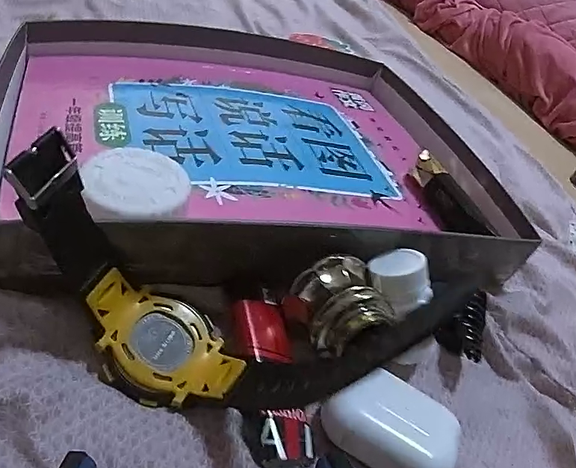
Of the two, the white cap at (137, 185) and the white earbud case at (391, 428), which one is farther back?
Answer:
the white cap
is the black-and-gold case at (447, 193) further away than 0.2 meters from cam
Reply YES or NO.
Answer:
YES
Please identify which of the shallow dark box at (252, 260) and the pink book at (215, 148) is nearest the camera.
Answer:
the shallow dark box
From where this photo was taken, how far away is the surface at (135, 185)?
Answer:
approx. 0.180 meters
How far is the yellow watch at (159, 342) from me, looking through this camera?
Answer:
approx. 0.157 meters
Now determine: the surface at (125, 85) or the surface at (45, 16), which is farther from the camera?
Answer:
the surface at (45, 16)
